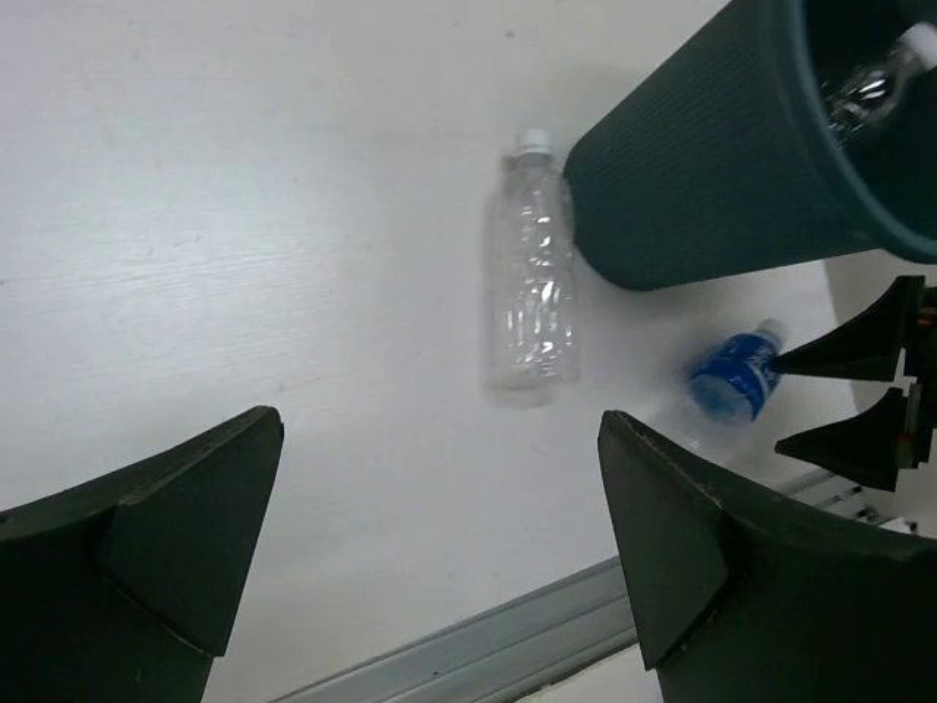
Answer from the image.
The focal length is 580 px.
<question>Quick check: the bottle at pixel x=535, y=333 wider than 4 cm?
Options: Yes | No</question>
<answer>Yes</answer>
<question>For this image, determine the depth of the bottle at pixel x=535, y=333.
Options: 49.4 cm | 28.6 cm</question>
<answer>49.4 cm</answer>
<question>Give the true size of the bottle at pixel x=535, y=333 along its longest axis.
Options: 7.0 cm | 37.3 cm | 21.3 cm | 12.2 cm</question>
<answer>21.3 cm</answer>
